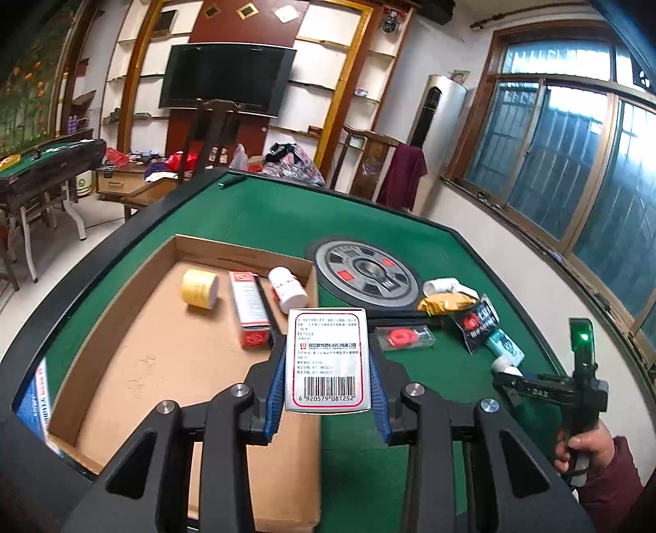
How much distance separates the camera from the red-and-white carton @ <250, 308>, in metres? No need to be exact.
Estimated at 0.24 m.

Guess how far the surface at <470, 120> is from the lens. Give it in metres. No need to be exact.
Approximately 1.60 m.

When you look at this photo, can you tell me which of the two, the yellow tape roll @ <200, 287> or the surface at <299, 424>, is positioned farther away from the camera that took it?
Probably the yellow tape roll @ <200, 287>.

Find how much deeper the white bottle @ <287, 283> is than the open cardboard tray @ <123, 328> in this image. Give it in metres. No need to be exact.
Depth difference is 0.10 m.

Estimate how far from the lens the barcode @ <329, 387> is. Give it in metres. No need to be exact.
It's 0.09 m away.

